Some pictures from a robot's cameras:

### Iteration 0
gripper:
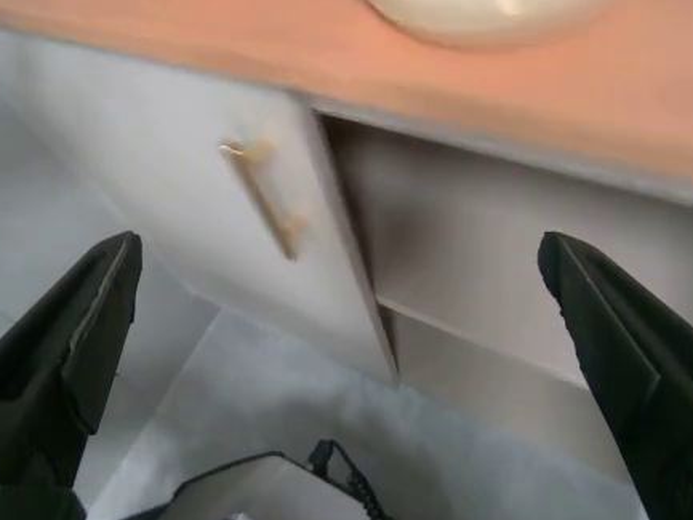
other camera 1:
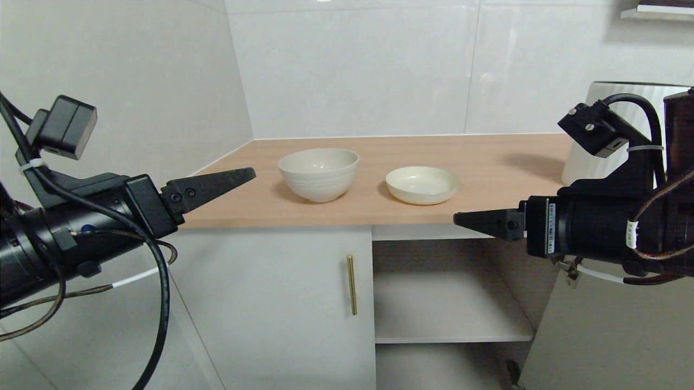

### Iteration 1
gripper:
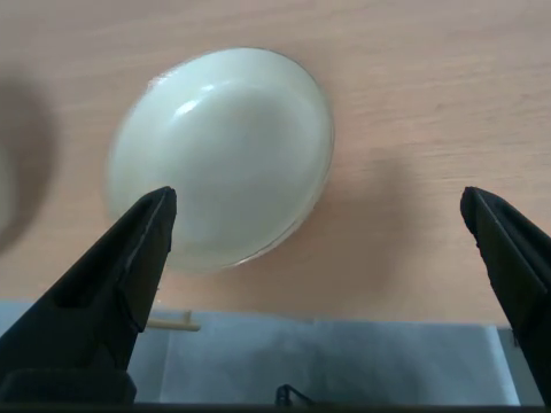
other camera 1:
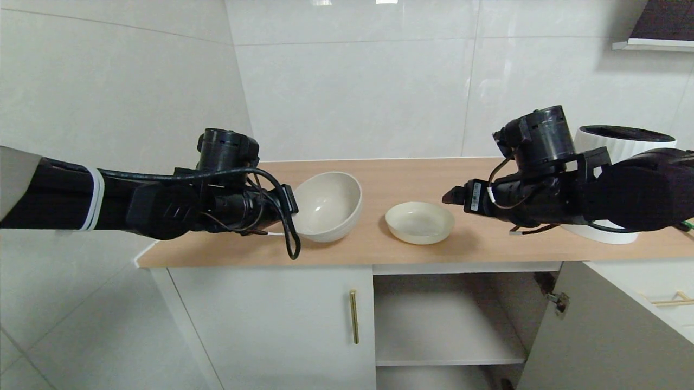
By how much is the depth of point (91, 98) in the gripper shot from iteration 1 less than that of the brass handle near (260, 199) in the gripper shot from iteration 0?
11.1 cm.

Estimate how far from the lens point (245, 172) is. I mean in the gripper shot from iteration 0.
39.9 cm.

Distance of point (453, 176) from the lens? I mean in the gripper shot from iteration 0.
63.7 cm.

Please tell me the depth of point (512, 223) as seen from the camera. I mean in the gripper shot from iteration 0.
59.0 cm.

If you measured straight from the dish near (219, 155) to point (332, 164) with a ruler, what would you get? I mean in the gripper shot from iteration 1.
7.7 cm.

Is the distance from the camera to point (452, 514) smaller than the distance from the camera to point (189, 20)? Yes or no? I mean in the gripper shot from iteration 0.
No.

